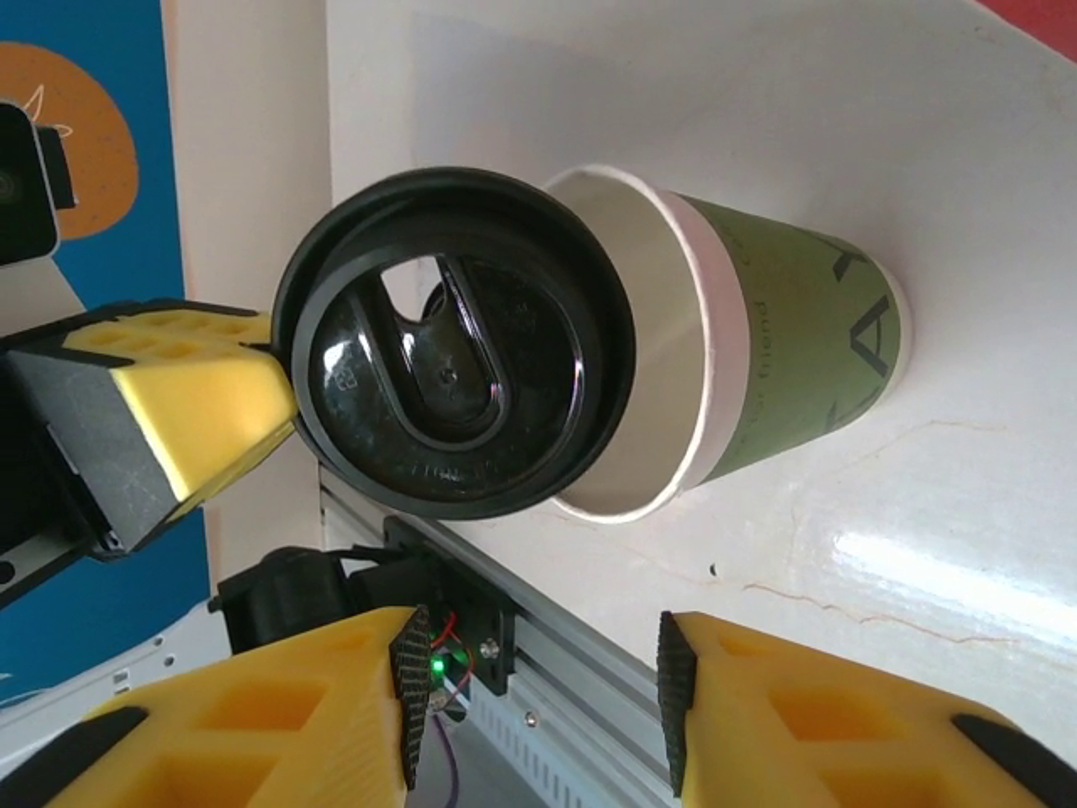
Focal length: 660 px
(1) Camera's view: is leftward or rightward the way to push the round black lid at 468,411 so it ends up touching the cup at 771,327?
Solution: rightward
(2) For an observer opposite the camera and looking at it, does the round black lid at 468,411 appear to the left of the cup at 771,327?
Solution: no
